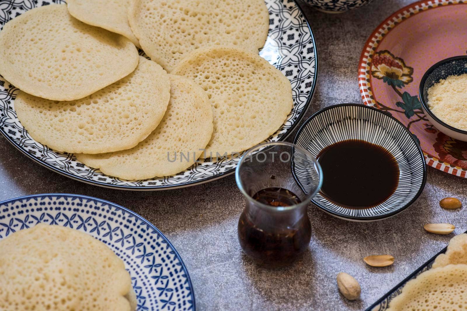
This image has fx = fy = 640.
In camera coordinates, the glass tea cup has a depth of 43 cm.
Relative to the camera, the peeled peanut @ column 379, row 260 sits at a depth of 44 cm.
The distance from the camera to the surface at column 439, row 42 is 57 cm.
